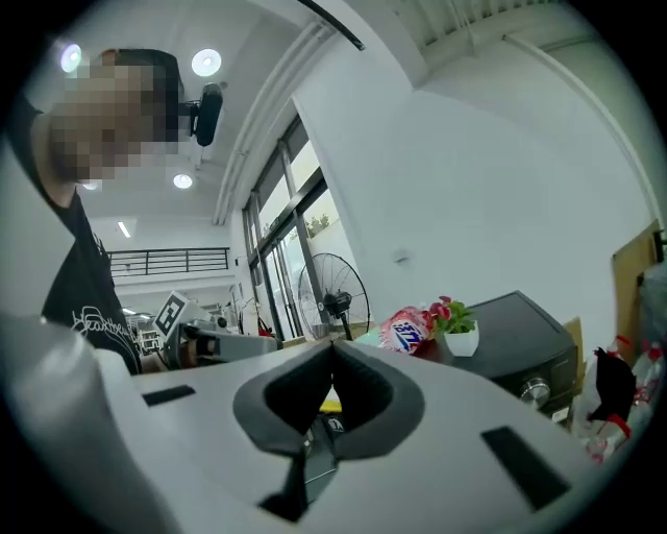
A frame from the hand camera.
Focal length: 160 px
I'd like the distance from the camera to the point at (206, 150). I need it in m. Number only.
2.54

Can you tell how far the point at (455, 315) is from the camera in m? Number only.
0.30

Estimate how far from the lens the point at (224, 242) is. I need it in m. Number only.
4.26

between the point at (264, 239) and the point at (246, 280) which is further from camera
point at (246, 280)

